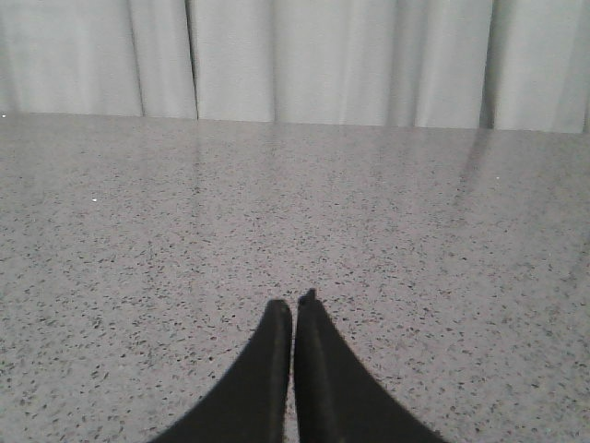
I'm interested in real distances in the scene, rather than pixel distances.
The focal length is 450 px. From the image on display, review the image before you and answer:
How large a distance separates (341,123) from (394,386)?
1.527ft

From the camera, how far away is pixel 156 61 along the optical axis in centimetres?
58.9

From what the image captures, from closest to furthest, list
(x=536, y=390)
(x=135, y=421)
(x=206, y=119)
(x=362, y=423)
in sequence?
(x=362, y=423), (x=135, y=421), (x=536, y=390), (x=206, y=119)

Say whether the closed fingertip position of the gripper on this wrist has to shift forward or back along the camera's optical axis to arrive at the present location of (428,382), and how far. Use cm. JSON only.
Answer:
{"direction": "forward", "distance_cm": 9.6}

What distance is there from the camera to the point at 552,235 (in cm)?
35.7

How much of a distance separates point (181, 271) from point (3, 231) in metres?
0.142

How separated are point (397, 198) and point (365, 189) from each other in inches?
1.28

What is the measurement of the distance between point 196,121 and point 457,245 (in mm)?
398

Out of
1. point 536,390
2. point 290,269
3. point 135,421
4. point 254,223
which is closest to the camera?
point 135,421

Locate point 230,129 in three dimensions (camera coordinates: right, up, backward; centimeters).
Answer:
(-8.4, 9.4, -58.1)

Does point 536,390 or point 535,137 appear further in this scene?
point 535,137

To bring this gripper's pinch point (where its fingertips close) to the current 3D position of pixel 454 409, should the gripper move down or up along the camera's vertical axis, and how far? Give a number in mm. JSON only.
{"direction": "down", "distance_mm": 57}

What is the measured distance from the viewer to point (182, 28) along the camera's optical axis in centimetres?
56.8

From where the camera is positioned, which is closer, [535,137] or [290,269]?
[290,269]

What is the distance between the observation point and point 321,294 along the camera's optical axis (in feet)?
0.888

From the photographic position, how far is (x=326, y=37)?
0.585 m

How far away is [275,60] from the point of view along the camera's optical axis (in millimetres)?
610

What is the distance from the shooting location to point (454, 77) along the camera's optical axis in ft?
2.012

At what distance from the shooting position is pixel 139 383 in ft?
0.672

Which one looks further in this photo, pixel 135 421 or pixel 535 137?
pixel 535 137

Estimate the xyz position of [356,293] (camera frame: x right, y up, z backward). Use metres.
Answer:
(0.037, -0.054, -0.274)

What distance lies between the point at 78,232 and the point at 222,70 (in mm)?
333

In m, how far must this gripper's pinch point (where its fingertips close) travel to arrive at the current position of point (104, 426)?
0.117

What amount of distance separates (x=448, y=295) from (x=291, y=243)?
11.0cm

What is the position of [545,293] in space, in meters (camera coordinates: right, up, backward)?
(0.154, -0.056, -0.283)

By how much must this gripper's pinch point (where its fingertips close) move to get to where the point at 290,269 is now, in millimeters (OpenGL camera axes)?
(-3, -10, -177)

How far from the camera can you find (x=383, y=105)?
0.627 meters
